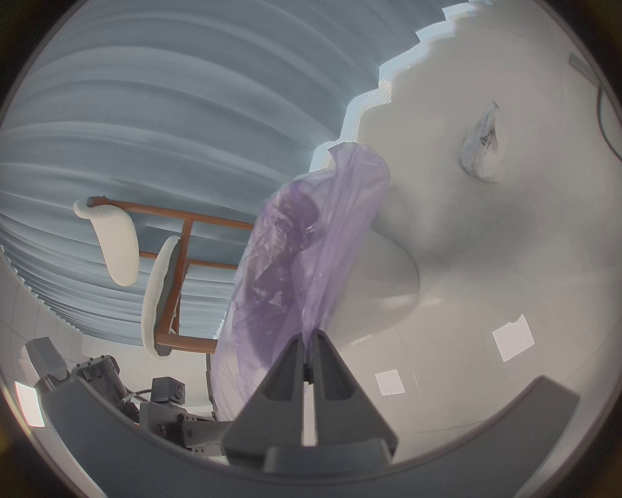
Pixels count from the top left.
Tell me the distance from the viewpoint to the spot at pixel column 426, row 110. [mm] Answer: The depth is 268 mm.
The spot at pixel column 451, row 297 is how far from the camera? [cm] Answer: 21.7 cm.
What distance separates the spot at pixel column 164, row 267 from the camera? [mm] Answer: The camera is 341 mm from the spot at pixel column 164, row 267.
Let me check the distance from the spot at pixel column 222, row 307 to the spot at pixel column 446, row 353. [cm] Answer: Roughly 148.4 cm.
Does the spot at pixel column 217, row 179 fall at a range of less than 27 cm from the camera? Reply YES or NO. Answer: NO
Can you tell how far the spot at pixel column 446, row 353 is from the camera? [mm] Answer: 197 mm, roughly.
